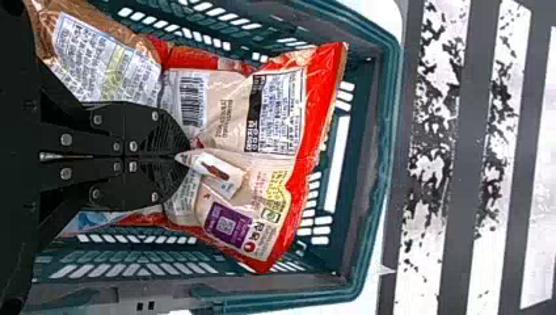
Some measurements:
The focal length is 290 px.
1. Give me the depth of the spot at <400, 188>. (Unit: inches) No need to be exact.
The camera is 61 inches from the spot at <400, 188>.
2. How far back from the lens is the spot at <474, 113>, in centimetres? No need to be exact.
It's roughly 181 centimetres from the lens.
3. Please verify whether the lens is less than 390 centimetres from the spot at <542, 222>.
yes
